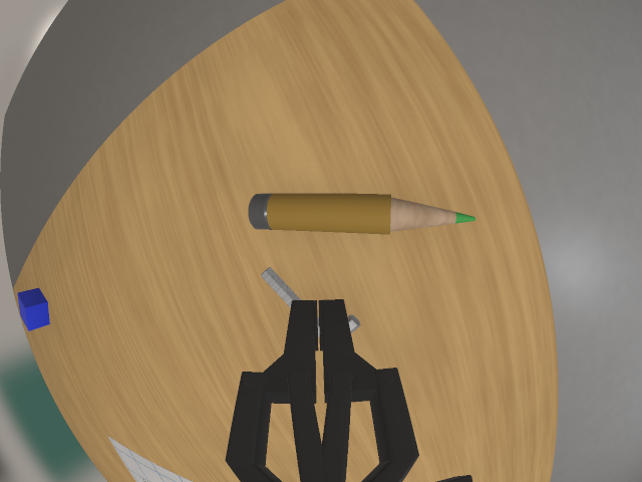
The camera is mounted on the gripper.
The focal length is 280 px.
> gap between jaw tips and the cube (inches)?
13.2 in
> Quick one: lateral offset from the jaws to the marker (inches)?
Right by 0.4 in
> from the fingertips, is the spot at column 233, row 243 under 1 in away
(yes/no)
No
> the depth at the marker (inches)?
3.8 in
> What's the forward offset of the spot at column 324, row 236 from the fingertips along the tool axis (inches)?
1.0 in
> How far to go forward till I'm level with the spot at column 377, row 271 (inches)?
0.5 in
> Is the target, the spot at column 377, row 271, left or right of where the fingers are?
Right
